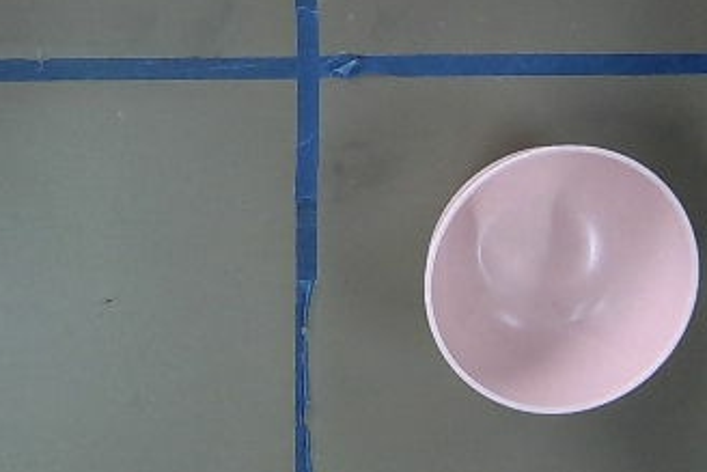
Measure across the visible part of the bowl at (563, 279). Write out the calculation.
Real span ≈ 11.7 cm
Opposite edges: (561, 145), (561, 414)
Span in the image = 414 − 145 = 269 px
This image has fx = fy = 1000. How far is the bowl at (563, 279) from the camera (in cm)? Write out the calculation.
Depth = focal length × real span / span in the image = 1000 × 11.7 / 269 = 43.5 cm
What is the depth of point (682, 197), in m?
0.478
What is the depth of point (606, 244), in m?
0.465
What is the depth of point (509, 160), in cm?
41.3
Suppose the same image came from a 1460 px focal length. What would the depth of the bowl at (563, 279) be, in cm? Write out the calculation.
Depth = focal length × real span / span in the image = 1460 × 11.7 / 269 = 63.5 cm
